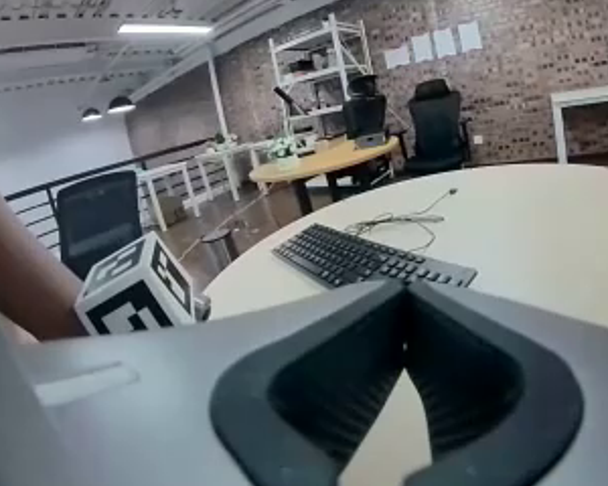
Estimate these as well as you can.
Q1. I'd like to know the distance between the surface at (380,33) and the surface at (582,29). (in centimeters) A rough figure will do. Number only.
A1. 217

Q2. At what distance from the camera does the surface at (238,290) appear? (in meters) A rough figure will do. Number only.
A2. 0.65

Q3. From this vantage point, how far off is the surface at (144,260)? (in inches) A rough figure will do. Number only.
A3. 9

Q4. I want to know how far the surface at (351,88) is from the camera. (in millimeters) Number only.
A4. 2162

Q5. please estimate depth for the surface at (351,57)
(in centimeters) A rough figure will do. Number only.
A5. 277

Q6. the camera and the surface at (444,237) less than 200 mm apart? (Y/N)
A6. N.

